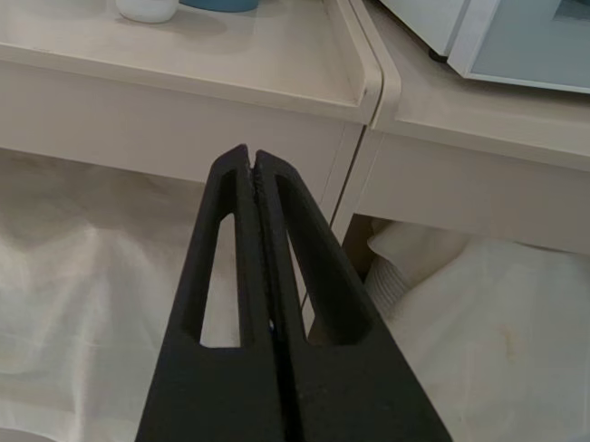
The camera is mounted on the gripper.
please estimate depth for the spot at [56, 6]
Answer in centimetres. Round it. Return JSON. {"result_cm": 54}
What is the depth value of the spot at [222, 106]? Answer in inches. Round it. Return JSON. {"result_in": 19}
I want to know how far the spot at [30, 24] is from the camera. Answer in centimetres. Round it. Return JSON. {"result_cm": 49}
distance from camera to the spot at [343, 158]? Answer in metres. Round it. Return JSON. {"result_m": 0.53}
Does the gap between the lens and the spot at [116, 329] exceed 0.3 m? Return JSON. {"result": true}
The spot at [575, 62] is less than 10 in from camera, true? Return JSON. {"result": false}
